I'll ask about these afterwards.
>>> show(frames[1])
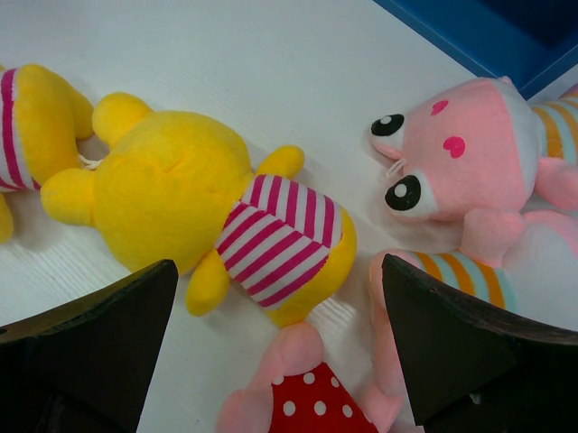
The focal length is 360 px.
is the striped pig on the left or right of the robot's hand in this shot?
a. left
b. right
b.
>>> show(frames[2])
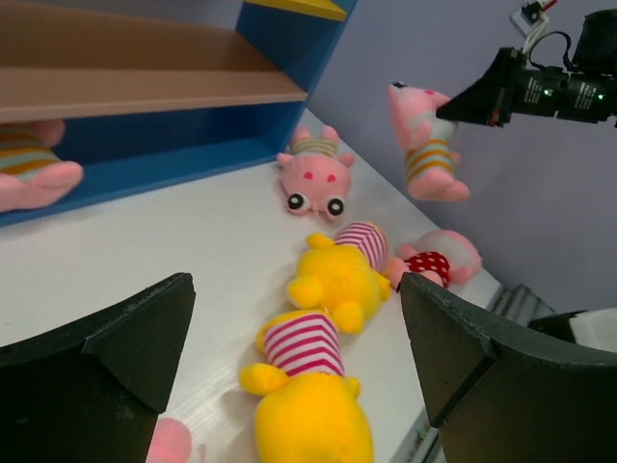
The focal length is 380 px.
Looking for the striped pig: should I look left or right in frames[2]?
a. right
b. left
a.
